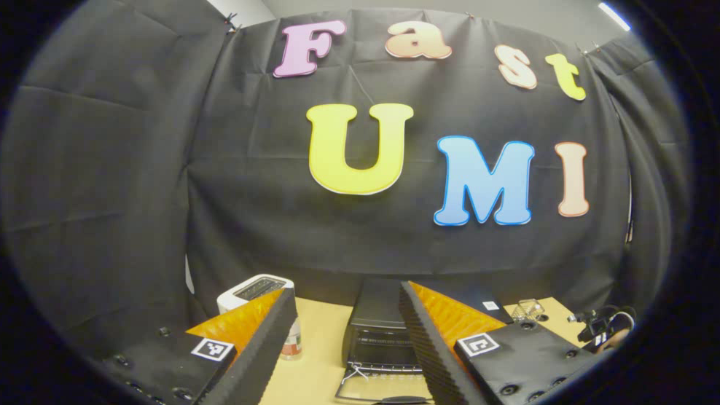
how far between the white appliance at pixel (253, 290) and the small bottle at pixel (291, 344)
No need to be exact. approx. 20 centimetres
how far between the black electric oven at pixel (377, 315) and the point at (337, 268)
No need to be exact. approx. 35 centimetres
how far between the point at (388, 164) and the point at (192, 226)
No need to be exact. approx. 80 centimetres
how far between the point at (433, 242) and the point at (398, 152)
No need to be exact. approx. 34 centimetres
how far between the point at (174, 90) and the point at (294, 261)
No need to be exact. approx. 88 centimetres
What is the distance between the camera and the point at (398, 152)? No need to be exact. approx. 70 centimetres
